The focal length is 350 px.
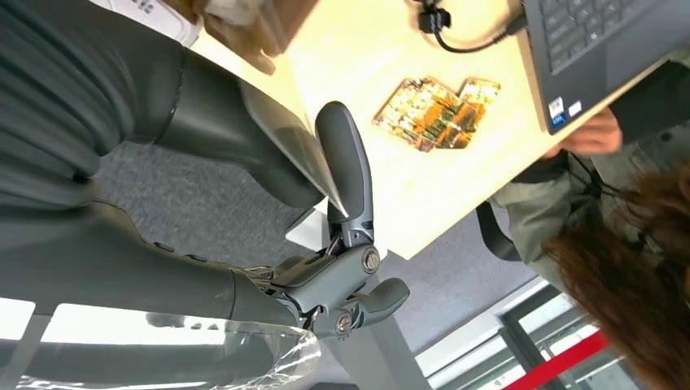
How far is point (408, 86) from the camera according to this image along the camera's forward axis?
0.343 metres

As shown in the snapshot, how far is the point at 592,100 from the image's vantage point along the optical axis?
434 millimetres

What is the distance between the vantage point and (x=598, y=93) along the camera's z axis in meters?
0.428

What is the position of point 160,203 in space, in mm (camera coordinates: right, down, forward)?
(-688, 16, 1309)

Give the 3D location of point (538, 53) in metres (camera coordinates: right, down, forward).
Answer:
(0.197, -0.149, 0.353)

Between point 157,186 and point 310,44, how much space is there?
1.167 metres

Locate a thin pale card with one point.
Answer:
(281, 141)

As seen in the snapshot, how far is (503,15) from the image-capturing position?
0.327 meters

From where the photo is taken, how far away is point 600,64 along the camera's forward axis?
0.395 meters

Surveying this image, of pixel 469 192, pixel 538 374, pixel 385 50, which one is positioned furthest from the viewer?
pixel 538 374

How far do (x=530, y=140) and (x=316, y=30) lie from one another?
1.107ft

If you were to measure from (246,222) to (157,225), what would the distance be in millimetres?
343

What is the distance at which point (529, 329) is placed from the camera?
3.349 m

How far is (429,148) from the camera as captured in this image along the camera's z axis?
40.9cm

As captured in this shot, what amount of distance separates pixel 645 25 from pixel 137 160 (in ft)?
4.237

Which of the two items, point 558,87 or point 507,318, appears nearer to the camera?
point 558,87

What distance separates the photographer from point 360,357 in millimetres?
1082

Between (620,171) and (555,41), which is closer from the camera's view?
(555,41)
